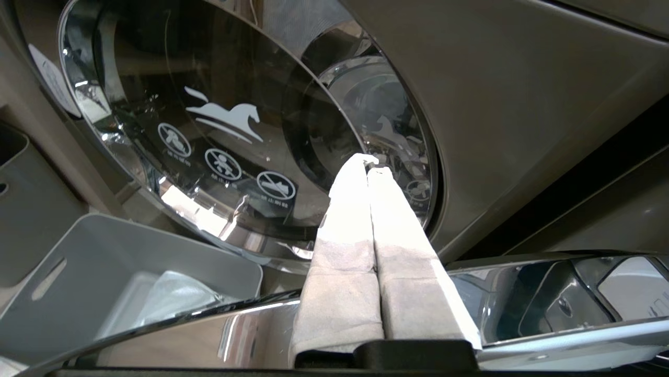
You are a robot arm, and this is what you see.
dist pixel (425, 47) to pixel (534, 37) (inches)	2
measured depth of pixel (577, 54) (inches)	7
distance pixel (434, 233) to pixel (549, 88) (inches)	8
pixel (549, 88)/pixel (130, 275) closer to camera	pixel (549, 88)
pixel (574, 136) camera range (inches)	9
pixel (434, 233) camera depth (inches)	14
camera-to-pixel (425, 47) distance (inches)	8
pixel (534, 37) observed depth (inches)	7
